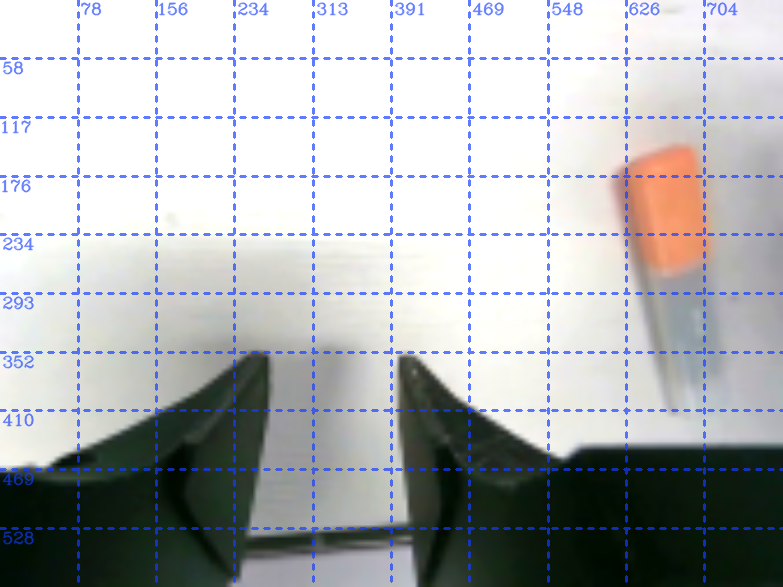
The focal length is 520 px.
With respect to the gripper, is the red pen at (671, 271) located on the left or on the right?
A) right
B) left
A) right
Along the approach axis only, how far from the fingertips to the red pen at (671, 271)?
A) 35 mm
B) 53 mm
B) 53 mm
